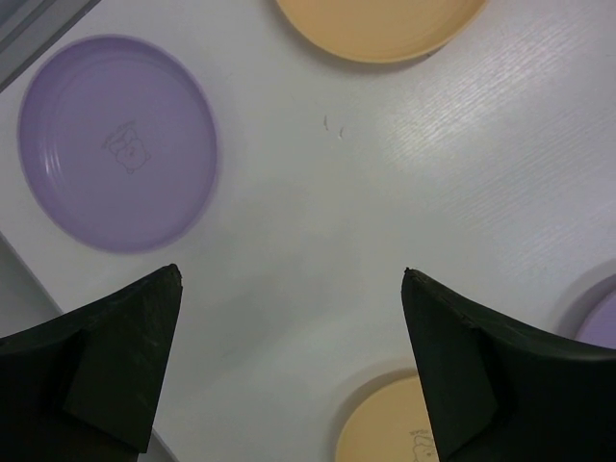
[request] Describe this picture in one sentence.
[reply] Purple and yellow-orange round plates sit on a pale surface, with the two dark fingers of a gripper showing at the bottom.
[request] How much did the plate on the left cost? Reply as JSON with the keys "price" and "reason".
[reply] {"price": null, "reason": "The photo does not show what the plate cost."}
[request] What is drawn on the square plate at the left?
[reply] The plate is round, not square; it has a faint outline drawing.
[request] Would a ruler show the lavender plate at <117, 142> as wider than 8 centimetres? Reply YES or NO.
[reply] YES
